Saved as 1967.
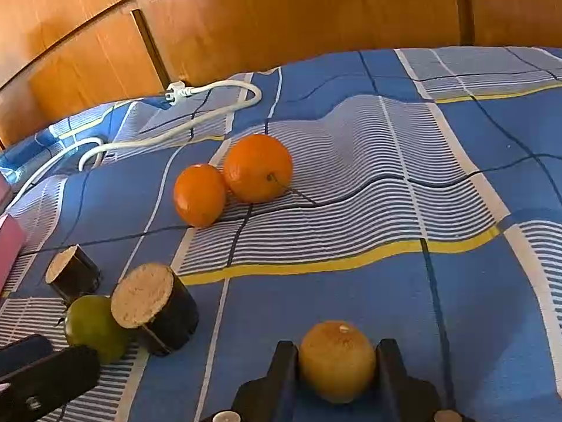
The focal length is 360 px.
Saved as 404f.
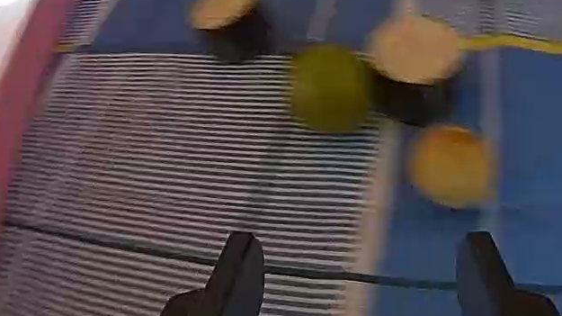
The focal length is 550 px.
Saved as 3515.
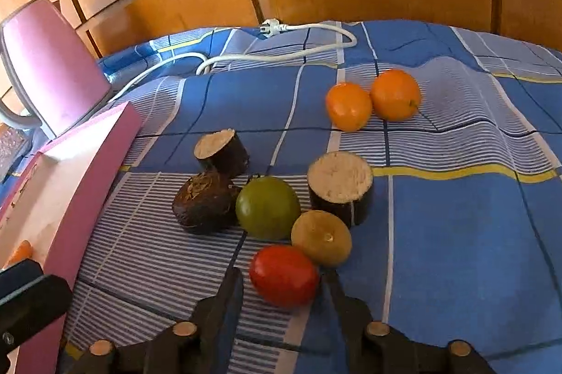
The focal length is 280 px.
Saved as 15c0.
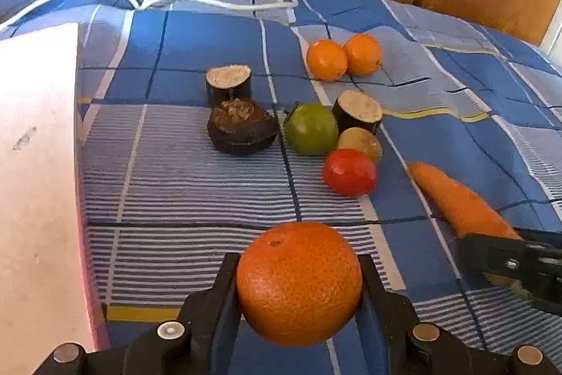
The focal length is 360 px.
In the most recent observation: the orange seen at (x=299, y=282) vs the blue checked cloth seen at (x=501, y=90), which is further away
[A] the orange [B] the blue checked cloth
B
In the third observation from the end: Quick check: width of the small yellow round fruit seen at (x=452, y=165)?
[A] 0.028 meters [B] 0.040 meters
A
